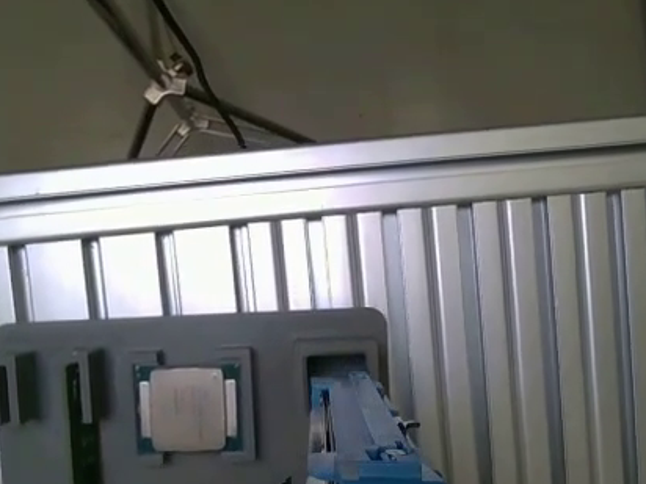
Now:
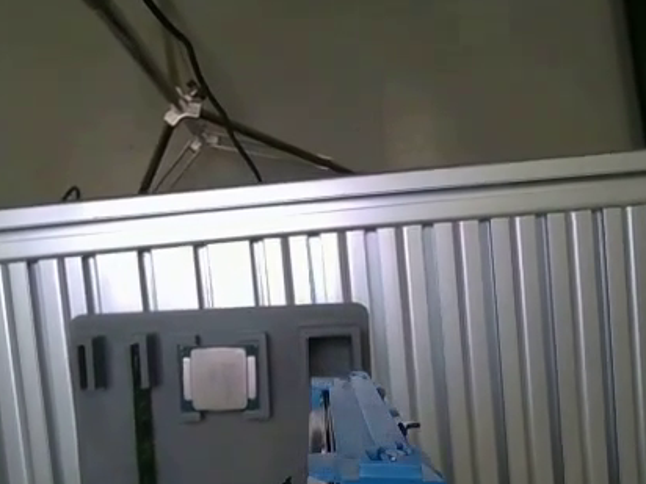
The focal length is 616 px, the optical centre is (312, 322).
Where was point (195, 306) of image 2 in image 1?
[158, 313]
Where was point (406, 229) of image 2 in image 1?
[437, 211]
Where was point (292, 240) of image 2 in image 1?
[286, 225]
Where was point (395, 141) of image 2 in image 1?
[403, 127]
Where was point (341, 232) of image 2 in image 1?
[349, 215]
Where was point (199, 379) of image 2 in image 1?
[162, 410]
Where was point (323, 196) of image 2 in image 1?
[325, 167]
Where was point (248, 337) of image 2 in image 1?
[227, 354]
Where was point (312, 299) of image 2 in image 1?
[313, 304]
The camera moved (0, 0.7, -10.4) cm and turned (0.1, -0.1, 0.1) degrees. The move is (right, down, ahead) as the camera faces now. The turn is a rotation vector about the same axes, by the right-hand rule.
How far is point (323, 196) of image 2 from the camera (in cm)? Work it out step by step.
In image 1: (325, 167)
Lens distortion: small
Corrected for the turn = (325, 167) rotated by (-0.1, 0.1, -0.1) degrees = (326, 168)
Disparity in y = 168 - 196 = -28 px
Pixels from centre = 168 - 322 = -154 px
Depth = (focal length * move down - pixels from centre * move ahead) / disparity = (616 * 0.7 - (-154) * (-10.4)) / (-28) = (431.2 - 1601.6) / (-28) = -1170.4 / (-28) = 41.8 cm
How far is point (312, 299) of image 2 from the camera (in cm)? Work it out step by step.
In image 1: (313, 304)
Lens distortion: small
Corrected for the turn = (313, 304) rotated by (-0.1, 0.1, -0.1) degrees = (314, 305)
Disparity in y = 305 - 299 = 6 px, too small to triangulate
Depth by eye ≈ 43.0 cm
